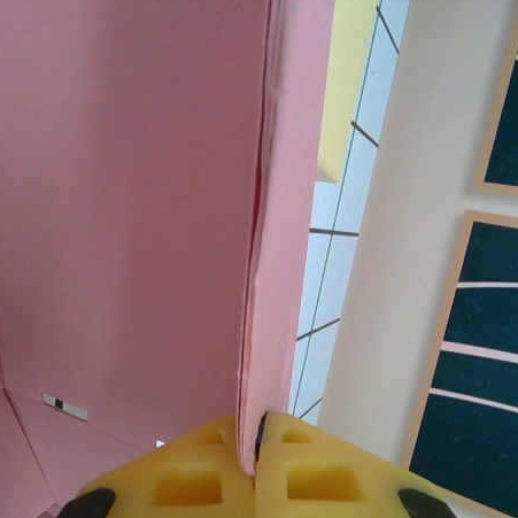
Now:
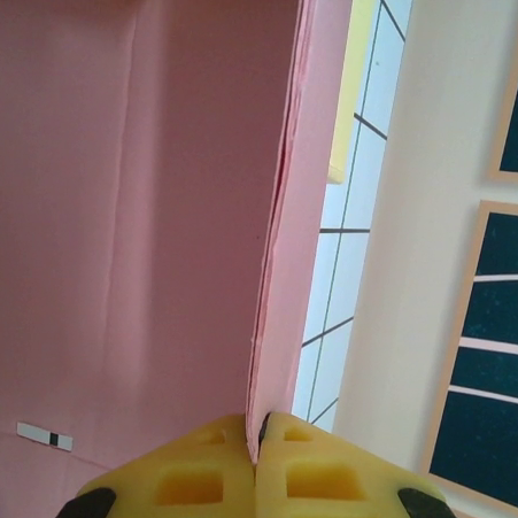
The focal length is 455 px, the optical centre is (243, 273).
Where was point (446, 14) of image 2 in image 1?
[438, 30]
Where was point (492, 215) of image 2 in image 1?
[476, 224]
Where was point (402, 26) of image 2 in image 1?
[397, 39]
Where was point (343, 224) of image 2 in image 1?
[335, 226]
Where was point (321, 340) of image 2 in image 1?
[308, 338]
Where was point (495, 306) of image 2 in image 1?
[476, 312]
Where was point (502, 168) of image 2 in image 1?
[487, 179]
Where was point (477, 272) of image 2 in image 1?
[460, 279]
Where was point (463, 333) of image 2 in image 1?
[445, 338]
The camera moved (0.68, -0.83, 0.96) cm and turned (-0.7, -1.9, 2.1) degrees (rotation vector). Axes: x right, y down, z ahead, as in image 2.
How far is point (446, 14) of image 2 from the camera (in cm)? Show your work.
Match in image 1: (438, 30)
Lens distortion: small
Corrected for the turn = (438, 30) rotated by (0.7, 1.9, -2.1) degrees = (448, 12)
Disparity in x = 448 - 446 = 2 px, too small to triangulate
Depth by eye ≈ 48.0 cm
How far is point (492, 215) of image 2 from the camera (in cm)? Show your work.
Match in image 1: (476, 224)
Lens distortion: small
Corrected for the turn = (476, 224) rotated by (0.7, 1.9, -2.1) degrees = (494, 208)
Disparity in y = 208 - 215 = -7 px, too small to triangulate
Depth by eye ≈ 47.6 cm
